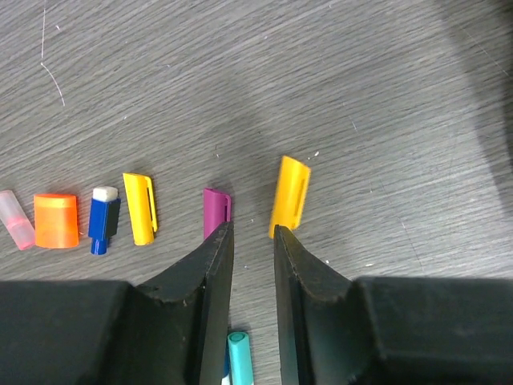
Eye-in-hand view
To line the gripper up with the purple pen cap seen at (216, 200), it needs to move 2 cm to the left.
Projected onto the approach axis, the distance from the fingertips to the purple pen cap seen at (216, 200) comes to 2 cm.
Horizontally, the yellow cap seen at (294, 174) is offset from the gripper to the right.
